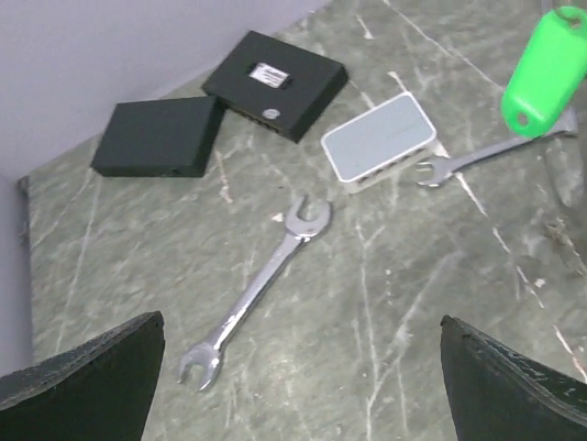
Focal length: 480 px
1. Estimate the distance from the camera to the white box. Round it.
0.47 m
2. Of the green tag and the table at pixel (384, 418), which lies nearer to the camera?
The green tag
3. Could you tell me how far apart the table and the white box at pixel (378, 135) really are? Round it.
0.27 m
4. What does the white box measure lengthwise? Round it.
0.11 m
